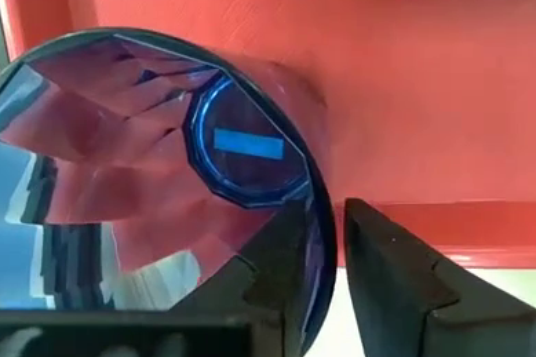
In a straight line, how far is the red tray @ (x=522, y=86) from the fingertips? Measure in centimeters. A rough figure will do. Answer: 12 cm
